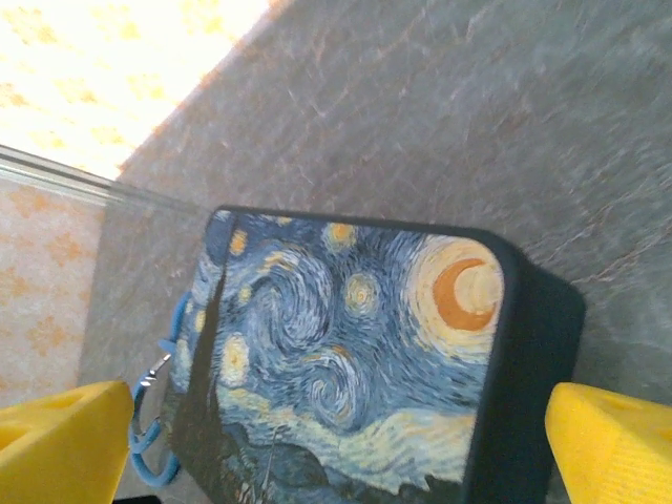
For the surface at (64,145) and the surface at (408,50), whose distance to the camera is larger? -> The surface at (64,145).
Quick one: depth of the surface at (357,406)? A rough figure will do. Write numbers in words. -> Thirteen centimetres.
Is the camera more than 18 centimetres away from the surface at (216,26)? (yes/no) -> Yes.
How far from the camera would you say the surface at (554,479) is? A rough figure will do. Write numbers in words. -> Fifteen centimetres.
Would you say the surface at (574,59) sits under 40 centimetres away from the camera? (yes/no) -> Yes.
